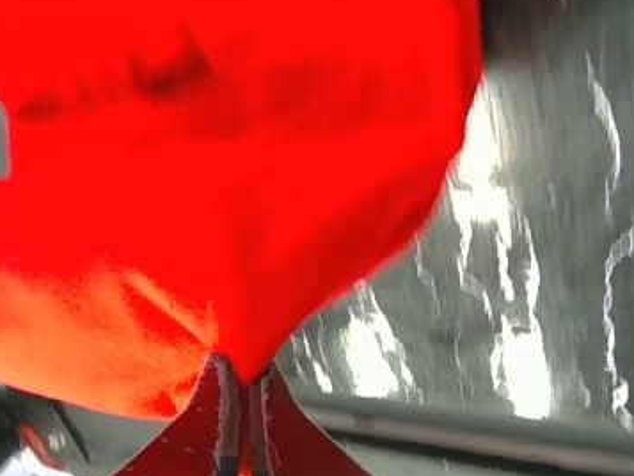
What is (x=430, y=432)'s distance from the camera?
344mm

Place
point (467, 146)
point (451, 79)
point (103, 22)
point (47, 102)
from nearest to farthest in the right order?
point (451, 79) → point (467, 146) → point (103, 22) → point (47, 102)

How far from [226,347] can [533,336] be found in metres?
0.17

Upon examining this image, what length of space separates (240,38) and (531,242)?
13.0 cm

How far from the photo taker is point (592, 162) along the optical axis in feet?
0.77

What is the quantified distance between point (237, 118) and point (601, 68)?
0.12 metres

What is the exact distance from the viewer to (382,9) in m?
0.23

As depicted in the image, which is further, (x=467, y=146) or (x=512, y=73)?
(x=467, y=146)

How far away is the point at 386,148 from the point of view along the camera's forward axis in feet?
0.76

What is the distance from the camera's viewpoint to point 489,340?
0.29 m

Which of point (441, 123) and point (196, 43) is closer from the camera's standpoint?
point (441, 123)

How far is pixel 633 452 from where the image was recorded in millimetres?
291

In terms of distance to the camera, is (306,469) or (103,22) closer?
(306,469)

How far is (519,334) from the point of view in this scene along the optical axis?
0.936ft

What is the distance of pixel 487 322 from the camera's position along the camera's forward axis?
29.0cm

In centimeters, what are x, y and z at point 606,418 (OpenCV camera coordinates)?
(11.7, 7.3, 28.8)

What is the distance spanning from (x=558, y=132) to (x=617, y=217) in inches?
1.41

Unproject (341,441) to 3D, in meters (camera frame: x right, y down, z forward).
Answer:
(0.013, 0.113, 0.382)

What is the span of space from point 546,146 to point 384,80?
58 mm

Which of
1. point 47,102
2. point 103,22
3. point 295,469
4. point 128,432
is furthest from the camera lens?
point 128,432

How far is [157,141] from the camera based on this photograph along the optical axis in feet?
0.91

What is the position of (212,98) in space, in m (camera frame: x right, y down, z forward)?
(-0.041, -0.054, 0.271)
